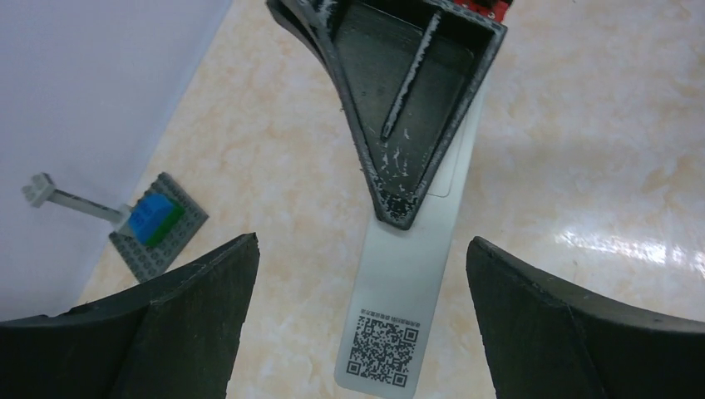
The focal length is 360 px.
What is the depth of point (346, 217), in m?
0.417
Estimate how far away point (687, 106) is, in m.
0.333
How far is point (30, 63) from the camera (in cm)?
44.5
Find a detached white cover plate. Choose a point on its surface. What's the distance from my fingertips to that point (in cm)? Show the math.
Where the fingertips would meet: at (358, 246), depth ≈ 14.9 cm
Detached white cover plate: at (405, 255), depth ≈ 14.4 cm
Ahead = object depth - fingertip depth = 14.4 - 14.9 = -0.5 cm
Right of the fingertips ≈ 1.9 cm
Down from the fingertips ≈ 0.3 cm
Distance = √(ahead² + right² + down²) = √((-0.5)² + 1.9² + 0.3²) = 2.0 cm
